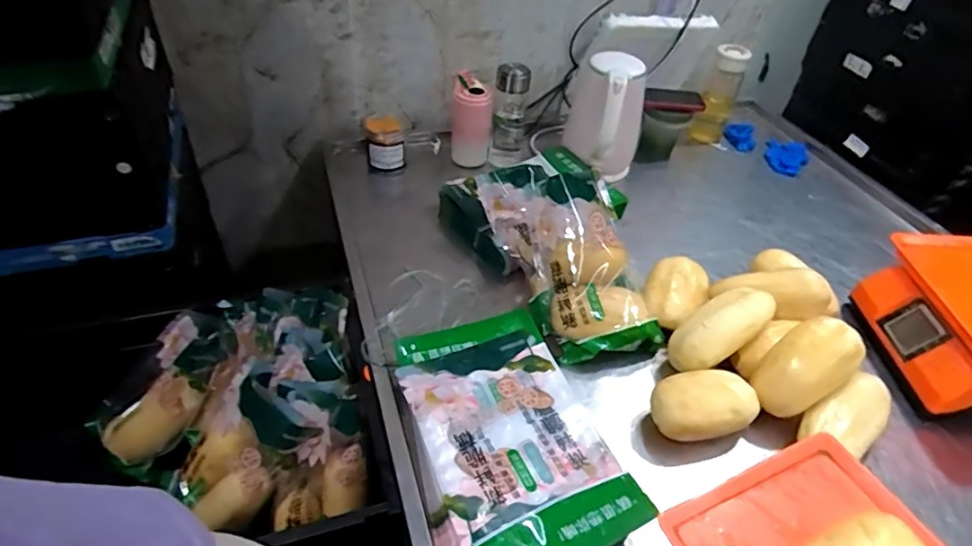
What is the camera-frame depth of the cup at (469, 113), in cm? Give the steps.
Opposite edges: (471, 72), (465, 168)
True size parallel to the image plane ≈ 19.0 cm
Apparent size = √((471 − 465)² + (168 − 72)²) = 96 px
Focal length ≈ 570 px
Depth = focal length × true size / apparent size = 570 × 19.0 / 96 = 112.8 cm
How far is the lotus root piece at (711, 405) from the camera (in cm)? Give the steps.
Opposite edges: (650, 414), (758, 398)
True size parallel to the image plane ≈ 14.1 cm
Apparent size = √((758 − 650)² + (414 − 398)²) = 109 px
Depth = focal length × true size / apparent size = 570 × 14.1 / 109 = 73.7 cm
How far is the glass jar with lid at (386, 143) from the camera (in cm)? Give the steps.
Opposite edges: (384, 114), (385, 172)
True size parallel to the image plane ≈ 11.5 cm
Apparent size = √((385 − 384)² + (172 − 114)²) = 58 px
Depth = focal length × true size / apparent size = 570 × 11.5 / 58 = 113.0 cm
